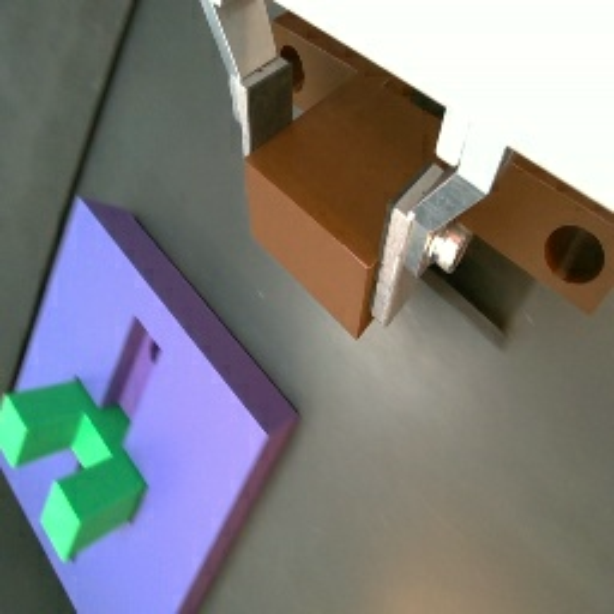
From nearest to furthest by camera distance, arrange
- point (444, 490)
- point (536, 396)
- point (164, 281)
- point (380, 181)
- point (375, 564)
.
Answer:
point (380, 181)
point (536, 396)
point (444, 490)
point (375, 564)
point (164, 281)

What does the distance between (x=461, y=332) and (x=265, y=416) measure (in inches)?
5.54

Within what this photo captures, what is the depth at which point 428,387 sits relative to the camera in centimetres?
25.9

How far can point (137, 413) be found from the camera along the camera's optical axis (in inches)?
11.74

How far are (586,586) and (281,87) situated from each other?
27.2 centimetres

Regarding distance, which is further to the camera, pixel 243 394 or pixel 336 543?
pixel 336 543

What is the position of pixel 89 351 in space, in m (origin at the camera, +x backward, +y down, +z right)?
(-0.321, 0.027, -0.180)

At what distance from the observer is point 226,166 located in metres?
0.33

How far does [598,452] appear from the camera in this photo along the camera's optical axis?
0.721ft

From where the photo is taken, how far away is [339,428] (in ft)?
0.94

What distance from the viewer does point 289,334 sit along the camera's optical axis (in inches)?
11.90

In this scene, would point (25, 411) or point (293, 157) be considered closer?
point (293, 157)

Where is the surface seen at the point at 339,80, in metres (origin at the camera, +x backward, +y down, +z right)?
(-0.196, -0.090, 0.021)

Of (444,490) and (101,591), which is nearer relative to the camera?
(444,490)

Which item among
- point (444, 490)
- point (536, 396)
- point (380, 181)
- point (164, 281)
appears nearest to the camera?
point (380, 181)

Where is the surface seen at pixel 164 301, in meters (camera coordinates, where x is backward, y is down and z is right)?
(-0.289, -0.005, -0.104)

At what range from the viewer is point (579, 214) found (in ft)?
0.47

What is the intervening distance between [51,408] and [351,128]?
28.0 cm

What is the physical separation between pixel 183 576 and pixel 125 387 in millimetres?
130

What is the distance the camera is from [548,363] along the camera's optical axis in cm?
23.0

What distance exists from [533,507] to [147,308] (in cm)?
28.8

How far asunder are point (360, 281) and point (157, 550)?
10.19 inches

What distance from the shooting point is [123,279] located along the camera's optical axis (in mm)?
302
